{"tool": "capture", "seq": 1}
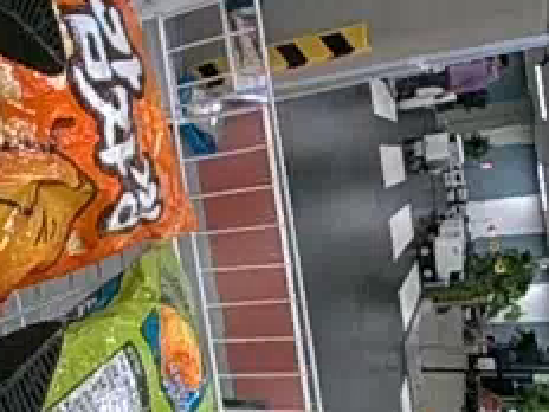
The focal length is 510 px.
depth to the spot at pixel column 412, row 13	1.873 metres.
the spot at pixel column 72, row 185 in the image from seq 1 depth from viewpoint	0.221 metres.
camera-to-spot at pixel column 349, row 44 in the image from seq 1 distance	1.998 metres.
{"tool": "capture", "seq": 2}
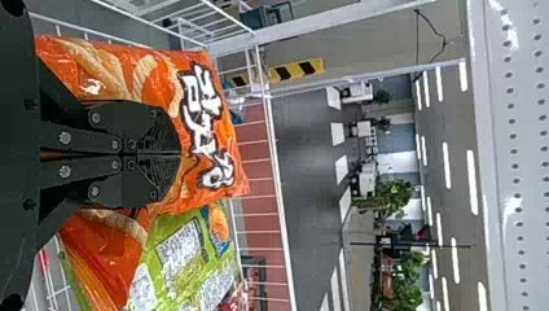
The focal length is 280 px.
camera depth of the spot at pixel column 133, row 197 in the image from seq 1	0.264 metres.
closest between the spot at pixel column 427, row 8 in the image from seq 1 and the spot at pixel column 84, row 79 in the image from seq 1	The spot at pixel column 84, row 79 in the image from seq 1.
